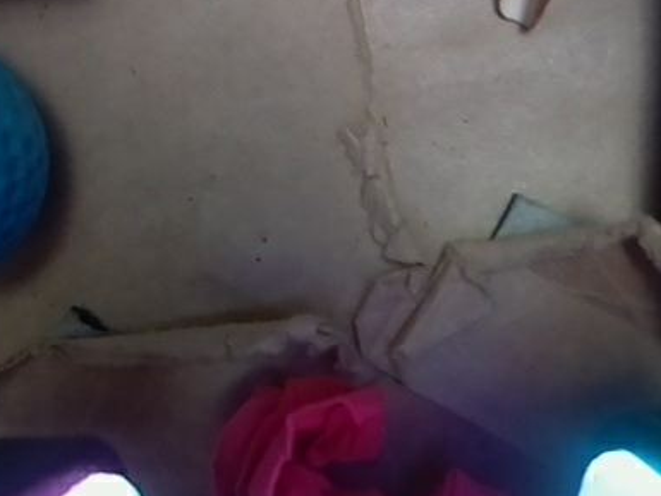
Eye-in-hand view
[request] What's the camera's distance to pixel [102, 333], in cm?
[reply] 10 centimeters
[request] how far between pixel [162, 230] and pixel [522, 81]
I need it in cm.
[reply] 7 centimeters
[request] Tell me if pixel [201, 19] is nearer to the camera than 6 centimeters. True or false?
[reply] false
